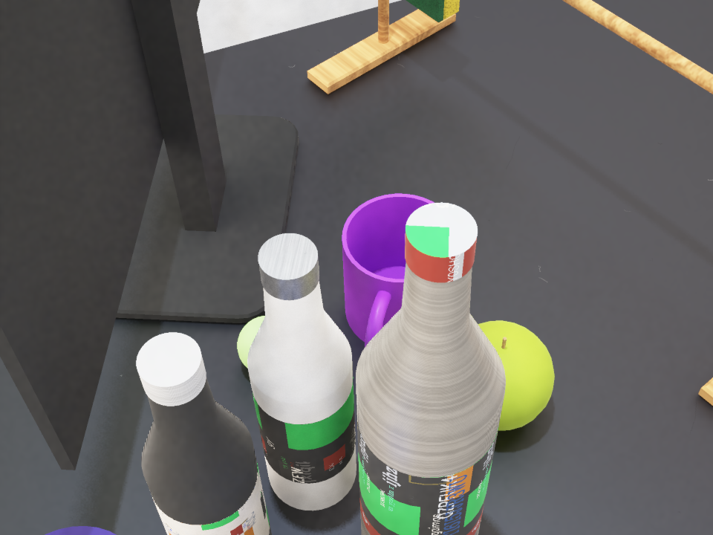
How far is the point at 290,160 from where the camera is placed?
2.785ft

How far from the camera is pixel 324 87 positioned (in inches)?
35.78

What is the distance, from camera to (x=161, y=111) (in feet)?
2.299

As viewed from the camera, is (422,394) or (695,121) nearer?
(422,394)

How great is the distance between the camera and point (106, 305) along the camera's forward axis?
1.996 ft

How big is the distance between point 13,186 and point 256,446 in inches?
11.64

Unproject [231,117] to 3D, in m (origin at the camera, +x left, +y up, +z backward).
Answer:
(0.111, 0.133, -0.883)

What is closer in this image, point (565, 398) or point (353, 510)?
point (353, 510)

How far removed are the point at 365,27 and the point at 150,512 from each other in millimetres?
523

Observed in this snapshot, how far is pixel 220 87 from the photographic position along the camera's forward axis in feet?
3.027

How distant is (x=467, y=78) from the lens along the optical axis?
0.924 meters

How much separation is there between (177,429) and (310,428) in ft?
0.365

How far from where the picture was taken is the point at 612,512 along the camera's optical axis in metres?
0.657

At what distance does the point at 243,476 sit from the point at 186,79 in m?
0.287

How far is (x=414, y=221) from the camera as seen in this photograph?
0.419 metres

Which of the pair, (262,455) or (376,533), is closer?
(376,533)

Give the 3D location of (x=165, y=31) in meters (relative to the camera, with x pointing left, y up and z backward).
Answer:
(0.124, 0.152, -0.645)

